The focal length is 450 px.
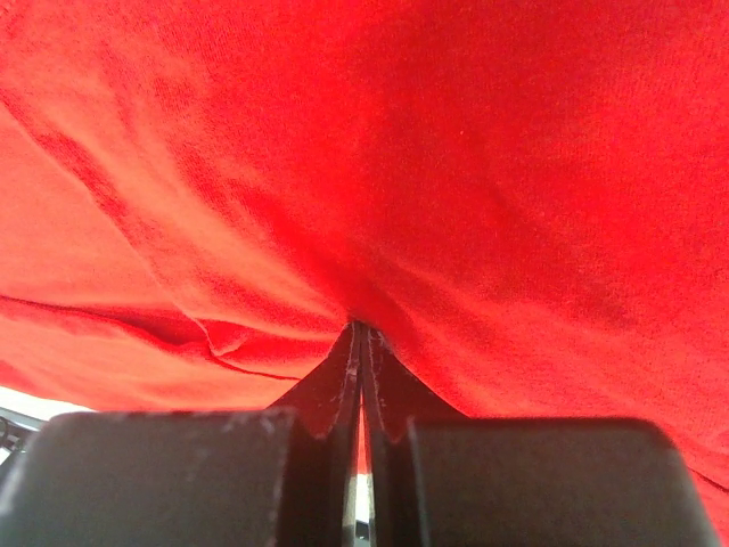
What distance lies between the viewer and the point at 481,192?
0.10 metres

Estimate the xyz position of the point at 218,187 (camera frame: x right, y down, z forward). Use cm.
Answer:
(-3.9, -2.4, 11.8)

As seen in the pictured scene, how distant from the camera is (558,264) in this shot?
100 mm

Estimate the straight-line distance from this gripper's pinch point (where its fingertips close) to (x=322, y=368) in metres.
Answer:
0.05

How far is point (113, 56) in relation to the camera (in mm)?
100

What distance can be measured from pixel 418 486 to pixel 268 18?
0.277 ft

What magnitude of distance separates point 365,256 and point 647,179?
66 mm

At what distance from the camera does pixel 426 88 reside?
0.08 m

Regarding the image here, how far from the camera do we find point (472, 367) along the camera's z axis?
137mm

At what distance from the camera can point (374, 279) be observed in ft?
0.41

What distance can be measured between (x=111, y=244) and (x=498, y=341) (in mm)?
136

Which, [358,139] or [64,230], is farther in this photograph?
[64,230]

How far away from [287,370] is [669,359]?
12.5 centimetres

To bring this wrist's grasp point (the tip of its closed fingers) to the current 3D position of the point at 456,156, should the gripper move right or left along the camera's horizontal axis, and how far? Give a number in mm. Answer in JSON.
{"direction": "right", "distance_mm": 20}

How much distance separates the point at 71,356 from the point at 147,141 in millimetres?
183

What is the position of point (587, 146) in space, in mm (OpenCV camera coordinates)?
(40, -24, 80)

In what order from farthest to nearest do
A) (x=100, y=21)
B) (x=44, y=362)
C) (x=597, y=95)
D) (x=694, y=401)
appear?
(x=44, y=362)
(x=694, y=401)
(x=100, y=21)
(x=597, y=95)

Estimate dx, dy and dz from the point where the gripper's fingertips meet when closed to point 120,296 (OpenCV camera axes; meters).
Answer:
(-0.101, -0.010, 0.035)

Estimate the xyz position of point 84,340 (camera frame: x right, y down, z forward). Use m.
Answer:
(-0.139, 0.030, 0.217)

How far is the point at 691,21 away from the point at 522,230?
4.5cm

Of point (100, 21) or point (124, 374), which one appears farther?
point (124, 374)

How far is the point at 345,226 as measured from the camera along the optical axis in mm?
115

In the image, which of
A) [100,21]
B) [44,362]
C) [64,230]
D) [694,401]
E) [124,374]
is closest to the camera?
[100,21]

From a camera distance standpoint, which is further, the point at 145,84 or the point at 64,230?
the point at 64,230

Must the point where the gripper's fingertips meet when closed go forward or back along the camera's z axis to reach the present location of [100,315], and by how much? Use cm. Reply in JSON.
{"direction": "forward", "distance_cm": 5.3}

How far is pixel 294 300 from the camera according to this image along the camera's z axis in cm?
14.2

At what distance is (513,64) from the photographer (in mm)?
75
